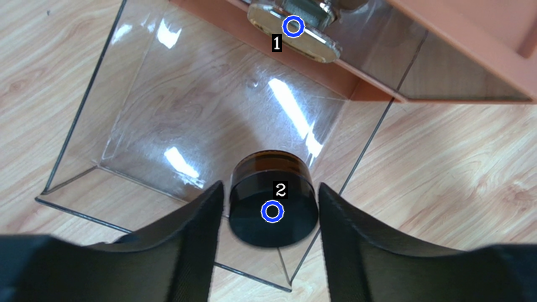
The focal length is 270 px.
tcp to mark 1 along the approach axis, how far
About 1.7 cm, forward only.

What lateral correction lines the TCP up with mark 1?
Best guess: 0.8 cm to the right.

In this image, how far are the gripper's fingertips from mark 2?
Roughly 2.3 cm.

